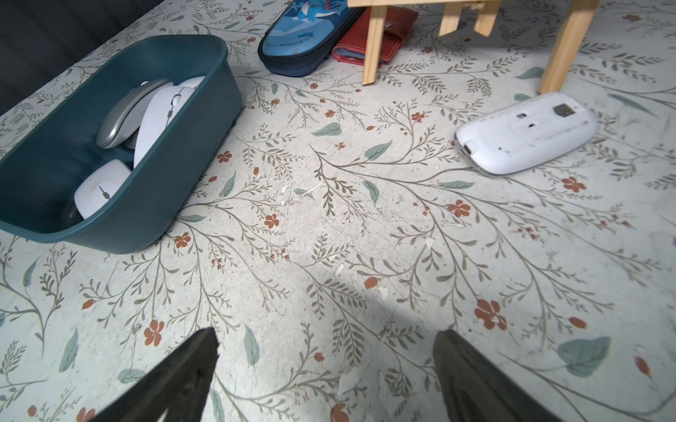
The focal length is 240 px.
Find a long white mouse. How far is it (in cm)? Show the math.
Position in the image: (519, 136)
Edges: (467, 156), (591, 111)
Size in pixels = sqrt((591 - 467)^2 + (156 - 111)^2) = 132 px
Real size ≈ 10.8 cm
Distance = focal length * real size / size in pixels = 240 * 10.8 / 132 = 19.6 cm
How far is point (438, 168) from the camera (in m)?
0.219
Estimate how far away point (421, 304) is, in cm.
16.9
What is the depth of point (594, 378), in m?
0.137
